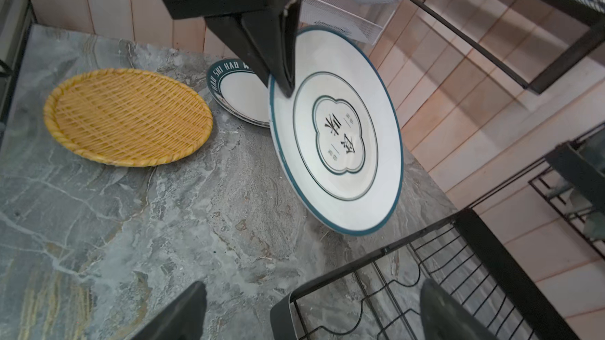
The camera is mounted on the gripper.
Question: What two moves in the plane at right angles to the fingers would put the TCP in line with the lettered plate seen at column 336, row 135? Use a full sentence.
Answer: In the plane perpendicular to the gripper's axis, the tool must move to align with the lettered plate seen at column 336, row 135 by 2.9 centimetres to the right and 0.1 centimetres up.

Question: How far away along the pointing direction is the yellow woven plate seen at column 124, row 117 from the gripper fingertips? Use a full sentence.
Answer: For the fingertips to be even with the yellow woven plate seen at column 124, row 117, the arm must advance 24.6 centimetres.

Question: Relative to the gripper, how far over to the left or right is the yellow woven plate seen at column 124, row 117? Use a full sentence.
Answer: Measured left/right from the fingertips, the yellow woven plate seen at column 124, row 117 sits 25.1 centimetres to the left.

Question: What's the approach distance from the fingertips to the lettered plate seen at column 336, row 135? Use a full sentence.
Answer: The approach-axis offset between the TCP and the lettered plate seen at column 336, row 135 is 17.0 centimetres.

